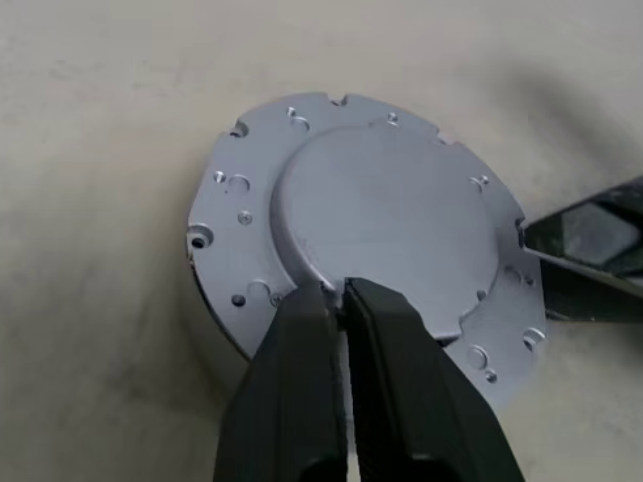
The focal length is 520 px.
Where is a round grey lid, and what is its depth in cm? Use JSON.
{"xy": [322, 190], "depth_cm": 11.4}
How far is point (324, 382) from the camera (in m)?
0.065
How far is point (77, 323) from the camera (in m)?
0.109
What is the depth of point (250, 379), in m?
0.067
